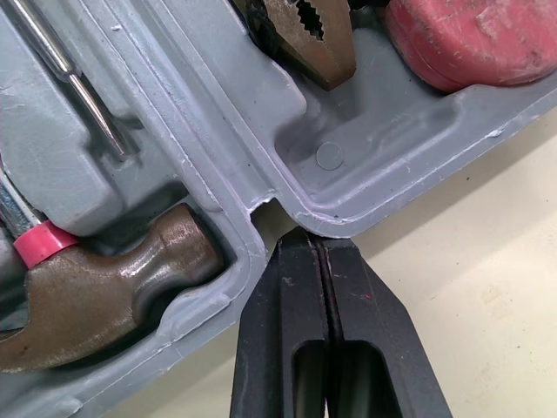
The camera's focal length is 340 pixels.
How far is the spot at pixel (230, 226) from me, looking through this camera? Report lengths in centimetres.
8.1
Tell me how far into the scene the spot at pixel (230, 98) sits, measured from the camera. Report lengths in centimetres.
8.3
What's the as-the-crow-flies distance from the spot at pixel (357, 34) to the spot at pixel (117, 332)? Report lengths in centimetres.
10.0
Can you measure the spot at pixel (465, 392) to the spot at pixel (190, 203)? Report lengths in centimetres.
9.7
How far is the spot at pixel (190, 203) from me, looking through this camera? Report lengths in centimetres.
8.7
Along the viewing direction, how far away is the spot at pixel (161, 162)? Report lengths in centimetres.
8.6
